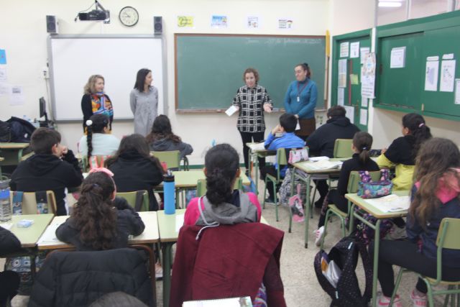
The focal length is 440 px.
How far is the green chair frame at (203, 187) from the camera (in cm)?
316.4
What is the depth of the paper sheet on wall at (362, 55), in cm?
607.6
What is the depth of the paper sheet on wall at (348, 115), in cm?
657.0
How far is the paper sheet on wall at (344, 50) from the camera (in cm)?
664.8
